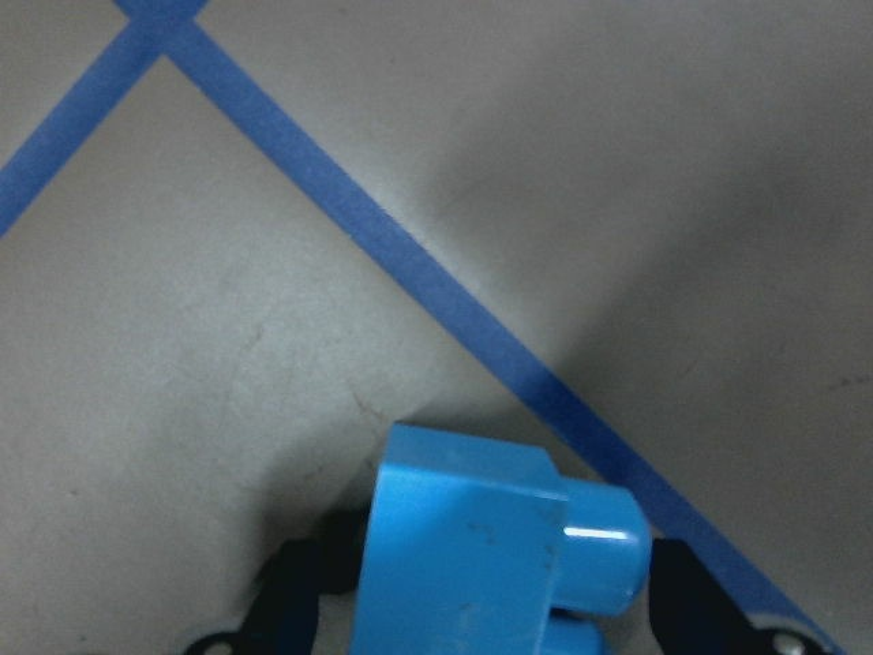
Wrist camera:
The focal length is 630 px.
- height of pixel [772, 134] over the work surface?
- 0 mm
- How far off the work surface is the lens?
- 146 mm
